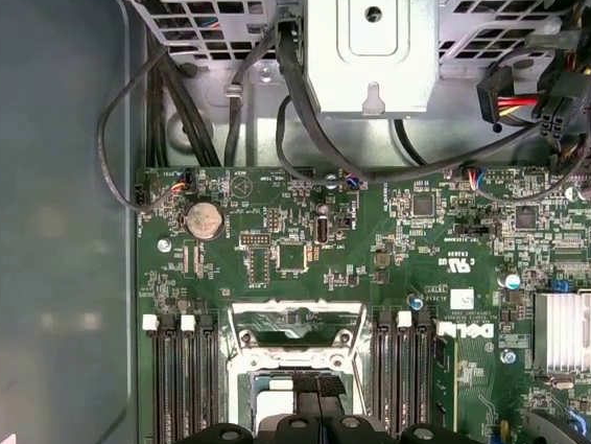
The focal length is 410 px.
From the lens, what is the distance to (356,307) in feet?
0.764

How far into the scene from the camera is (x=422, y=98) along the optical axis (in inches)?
6.00

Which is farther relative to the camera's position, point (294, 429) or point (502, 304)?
point (502, 304)

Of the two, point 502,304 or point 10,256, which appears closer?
point 10,256

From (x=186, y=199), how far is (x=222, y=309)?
0.216 ft

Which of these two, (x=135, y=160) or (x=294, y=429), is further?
(x=135, y=160)

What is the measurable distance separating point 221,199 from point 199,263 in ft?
0.127

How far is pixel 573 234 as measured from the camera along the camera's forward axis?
0.235 m

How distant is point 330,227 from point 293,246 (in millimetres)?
23

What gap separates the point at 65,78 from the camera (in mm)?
166

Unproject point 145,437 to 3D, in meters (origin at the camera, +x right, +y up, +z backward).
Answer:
(-0.086, -0.123, -0.231)

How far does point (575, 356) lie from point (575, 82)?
155 millimetres

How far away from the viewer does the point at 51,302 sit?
0.155 m

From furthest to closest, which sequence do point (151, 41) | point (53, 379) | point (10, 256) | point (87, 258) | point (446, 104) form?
1. point (446, 104)
2. point (151, 41)
3. point (87, 258)
4. point (53, 379)
5. point (10, 256)

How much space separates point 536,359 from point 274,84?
0.713 ft

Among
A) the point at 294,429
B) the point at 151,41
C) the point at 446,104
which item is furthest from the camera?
the point at 446,104

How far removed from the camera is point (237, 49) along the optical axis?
0.223 metres

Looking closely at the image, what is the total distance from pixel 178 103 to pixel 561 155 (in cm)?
21.8

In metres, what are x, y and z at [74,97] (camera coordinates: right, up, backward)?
(-0.094, 0.053, -0.173)

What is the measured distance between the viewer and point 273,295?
9.16 inches

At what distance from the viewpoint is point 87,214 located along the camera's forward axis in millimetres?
183

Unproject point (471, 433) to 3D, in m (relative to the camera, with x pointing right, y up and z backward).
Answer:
(0.101, -0.121, -0.235)

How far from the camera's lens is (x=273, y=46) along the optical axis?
224 mm
